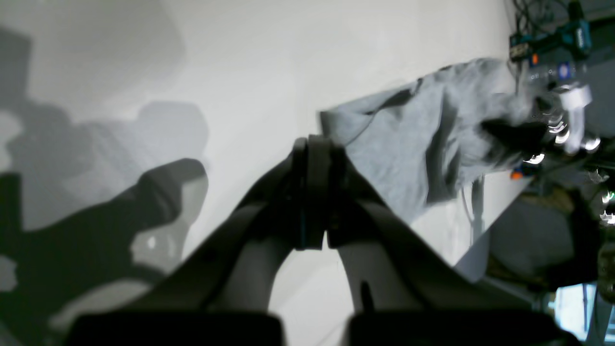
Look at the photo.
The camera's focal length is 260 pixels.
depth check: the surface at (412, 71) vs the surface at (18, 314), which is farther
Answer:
Given the surface at (412, 71) and the surface at (18, 314), the farther one from the lens is the surface at (412, 71).
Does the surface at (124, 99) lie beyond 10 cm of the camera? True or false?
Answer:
True.
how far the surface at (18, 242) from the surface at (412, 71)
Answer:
Between the surface at (18, 242) and the surface at (412, 71), the distance is 42.1 cm.
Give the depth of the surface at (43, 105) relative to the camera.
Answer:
The z-distance from the camera to the surface at (43, 105) is 13.4 cm.
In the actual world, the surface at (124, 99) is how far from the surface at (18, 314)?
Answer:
The distance from the surface at (124, 99) to the surface at (18, 314) is 12.8 cm.
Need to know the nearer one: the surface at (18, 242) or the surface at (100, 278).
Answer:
Of the surface at (18, 242) and the surface at (100, 278), the one in front from the camera's view is the surface at (18, 242).
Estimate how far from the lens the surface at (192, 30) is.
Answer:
From where the picture was taken, the surface at (192, 30) is about 18.2 cm away.
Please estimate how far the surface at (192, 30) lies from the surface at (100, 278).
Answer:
The direct distance between the surface at (192, 30) and the surface at (100, 278) works out to 17.2 cm.
